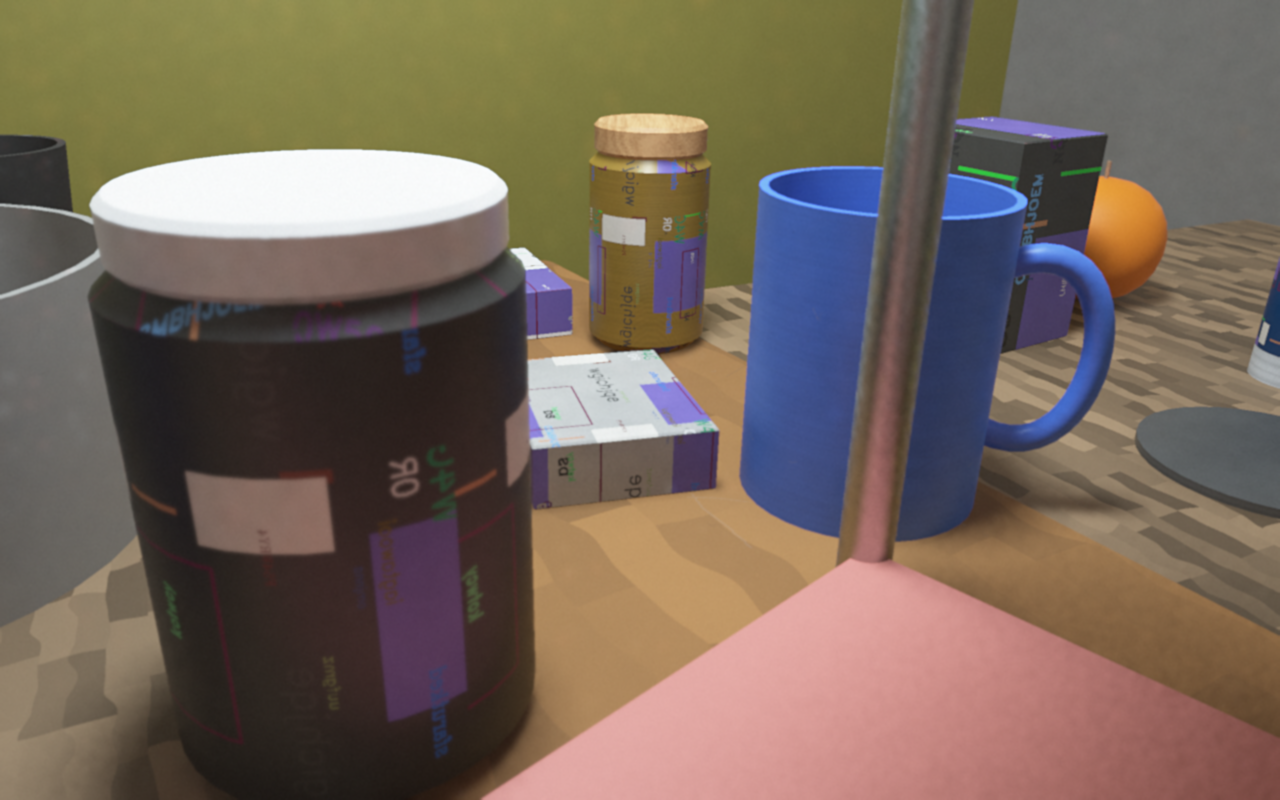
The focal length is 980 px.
the depth at the mug @ (957, 357), in centimetres?
Roughly 31.6 centimeters.
Quick sanity check: the jar @ (648, 231) more than 120 centimeters out from the camera? Write 1 for yes and 0 for no.
0
At what distance from the camera does the box @ (615, 431) appear, in centimetres?
Roughly 35.6 centimeters.
i need the depth for pixel (1070, 136)
Give it in centimetres.
Roughly 49.0 centimeters.
